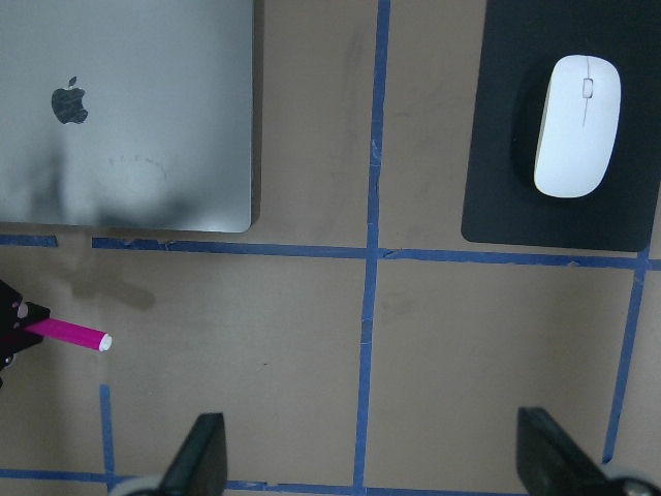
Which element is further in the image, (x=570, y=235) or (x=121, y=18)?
(x=570, y=235)

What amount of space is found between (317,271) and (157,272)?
14.5 centimetres

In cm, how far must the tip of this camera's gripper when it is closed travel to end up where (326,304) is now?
27.6

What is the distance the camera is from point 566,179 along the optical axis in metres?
0.390

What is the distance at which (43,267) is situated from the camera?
16.99 inches

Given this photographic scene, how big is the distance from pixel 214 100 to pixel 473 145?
8.70 inches

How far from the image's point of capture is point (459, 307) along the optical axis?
0.433m

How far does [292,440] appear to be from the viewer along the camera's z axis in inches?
18.19

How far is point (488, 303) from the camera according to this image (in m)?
0.432

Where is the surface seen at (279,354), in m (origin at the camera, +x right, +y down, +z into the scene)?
(-0.054, 0.103, 0.445)

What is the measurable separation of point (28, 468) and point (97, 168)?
31.4cm

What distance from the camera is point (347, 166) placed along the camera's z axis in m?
0.410

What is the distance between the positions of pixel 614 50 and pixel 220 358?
0.432m

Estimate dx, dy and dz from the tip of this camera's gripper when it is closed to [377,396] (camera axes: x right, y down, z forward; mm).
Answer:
(28, 83, 292)

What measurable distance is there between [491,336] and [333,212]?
184 millimetres

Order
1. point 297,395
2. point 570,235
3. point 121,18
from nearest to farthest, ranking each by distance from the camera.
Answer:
point 121,18 → point 570,235 → point 297,395

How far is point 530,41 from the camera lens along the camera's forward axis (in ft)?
1.275

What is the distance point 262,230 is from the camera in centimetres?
42.2

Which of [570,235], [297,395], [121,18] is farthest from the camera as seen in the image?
[297,395]

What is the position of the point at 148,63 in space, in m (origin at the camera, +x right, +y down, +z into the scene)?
(-0.155, -0.149, 0.392)

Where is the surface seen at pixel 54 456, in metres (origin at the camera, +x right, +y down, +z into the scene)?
(-0.280, 0.209, 0.470)

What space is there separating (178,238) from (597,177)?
0.359 m

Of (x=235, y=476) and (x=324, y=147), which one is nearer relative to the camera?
(x=324, y=147)

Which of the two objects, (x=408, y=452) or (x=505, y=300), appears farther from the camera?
(x=408, y=452)

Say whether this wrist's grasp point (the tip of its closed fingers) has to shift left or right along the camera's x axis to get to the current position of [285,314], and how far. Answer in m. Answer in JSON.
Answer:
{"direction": "left", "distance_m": 0.058}

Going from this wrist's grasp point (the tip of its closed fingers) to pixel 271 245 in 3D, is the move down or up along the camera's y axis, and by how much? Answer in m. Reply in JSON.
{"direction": "up", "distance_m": 0.059}

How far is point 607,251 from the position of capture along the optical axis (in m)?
0.421
